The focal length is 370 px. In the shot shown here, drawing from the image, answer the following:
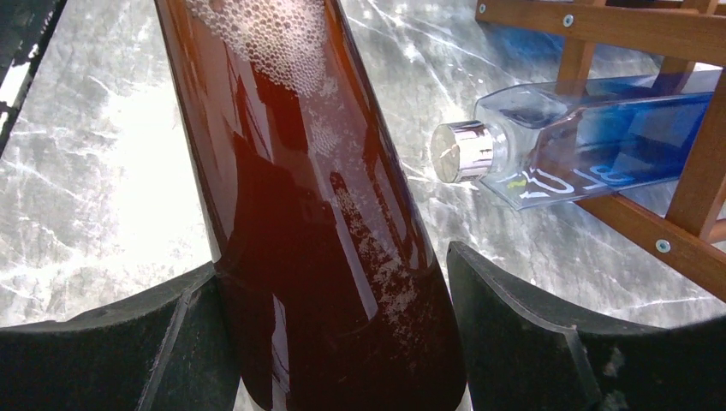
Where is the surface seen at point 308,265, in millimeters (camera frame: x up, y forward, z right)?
(-13, 77, -13)

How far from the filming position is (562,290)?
281 mm

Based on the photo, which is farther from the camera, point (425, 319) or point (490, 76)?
point (490, 76)

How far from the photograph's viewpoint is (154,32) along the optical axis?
0.271 metres

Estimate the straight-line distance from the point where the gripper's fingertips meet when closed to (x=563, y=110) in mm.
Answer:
135

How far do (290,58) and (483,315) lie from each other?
0.264 feet

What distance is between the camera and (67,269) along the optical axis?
0.215m

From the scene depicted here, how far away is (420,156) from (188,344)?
0.749 feet

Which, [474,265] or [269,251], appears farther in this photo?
[474,265]

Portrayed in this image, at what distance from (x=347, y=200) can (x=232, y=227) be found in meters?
0.024

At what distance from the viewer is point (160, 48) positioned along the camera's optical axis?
26.9cm

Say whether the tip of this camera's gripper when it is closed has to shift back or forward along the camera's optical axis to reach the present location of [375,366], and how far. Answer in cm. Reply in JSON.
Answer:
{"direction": "back", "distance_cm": 6.5}

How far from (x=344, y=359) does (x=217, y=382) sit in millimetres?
45

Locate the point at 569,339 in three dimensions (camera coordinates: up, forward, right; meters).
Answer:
(-0.021, 0.058, 0.031)

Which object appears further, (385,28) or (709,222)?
(385,28)

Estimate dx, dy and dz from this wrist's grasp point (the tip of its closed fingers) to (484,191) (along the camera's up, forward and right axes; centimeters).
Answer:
(2.8, 14.3, 9.6)

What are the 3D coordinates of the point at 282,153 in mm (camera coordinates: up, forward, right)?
(10, 71, -17)

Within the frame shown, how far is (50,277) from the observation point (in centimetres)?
21.2

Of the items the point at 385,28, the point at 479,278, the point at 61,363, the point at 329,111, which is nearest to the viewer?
the point at 61,363

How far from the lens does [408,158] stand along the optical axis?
0.935ft

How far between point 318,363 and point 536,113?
0.579 feet

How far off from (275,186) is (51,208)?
231 millimetres

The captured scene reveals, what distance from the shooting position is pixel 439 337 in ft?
0.294

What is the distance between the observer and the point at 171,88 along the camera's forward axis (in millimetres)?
262

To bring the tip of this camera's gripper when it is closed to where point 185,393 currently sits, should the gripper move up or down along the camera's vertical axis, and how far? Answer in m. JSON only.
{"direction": "down", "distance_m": 0.025}

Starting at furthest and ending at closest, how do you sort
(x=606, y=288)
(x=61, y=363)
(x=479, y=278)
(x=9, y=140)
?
(x=606, y=288) → (x=9, y=140) → (x=479, y=278) → (x=61, y=363)

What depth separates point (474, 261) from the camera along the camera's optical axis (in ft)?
0.381
